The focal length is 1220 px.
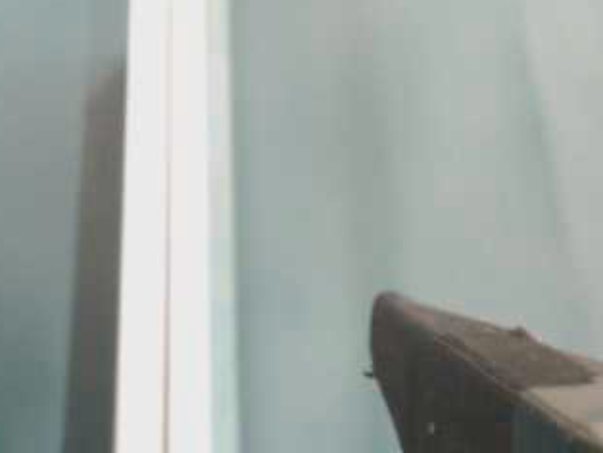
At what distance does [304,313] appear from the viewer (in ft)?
1.684

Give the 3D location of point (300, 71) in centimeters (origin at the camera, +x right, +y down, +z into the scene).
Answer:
(-0.1, -7.6, 60.7)

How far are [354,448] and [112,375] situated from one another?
0.099 meters

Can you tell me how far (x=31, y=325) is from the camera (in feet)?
1.607

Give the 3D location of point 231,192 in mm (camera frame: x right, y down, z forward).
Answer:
(-31, -15, 552)

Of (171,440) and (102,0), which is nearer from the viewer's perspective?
(171,440)

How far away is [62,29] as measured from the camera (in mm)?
603

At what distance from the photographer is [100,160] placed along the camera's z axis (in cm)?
55.2

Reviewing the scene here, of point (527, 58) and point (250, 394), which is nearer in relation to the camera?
point (250, 394)

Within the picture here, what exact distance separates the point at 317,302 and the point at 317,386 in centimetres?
4.2

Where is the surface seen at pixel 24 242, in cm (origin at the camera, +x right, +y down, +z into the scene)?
(-11.9, 0.7, 51.6)

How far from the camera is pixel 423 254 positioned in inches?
21.33

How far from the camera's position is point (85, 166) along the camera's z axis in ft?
1.798

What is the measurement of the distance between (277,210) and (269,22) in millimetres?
125

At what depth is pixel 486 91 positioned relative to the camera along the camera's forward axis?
24.20 inches

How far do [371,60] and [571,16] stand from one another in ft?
0.380

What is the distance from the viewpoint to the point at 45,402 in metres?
0.468

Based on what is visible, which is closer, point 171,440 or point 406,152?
point 171,440

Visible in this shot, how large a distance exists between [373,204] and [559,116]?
0.114 m

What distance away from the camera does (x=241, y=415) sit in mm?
478

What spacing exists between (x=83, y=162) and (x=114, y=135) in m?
0.022
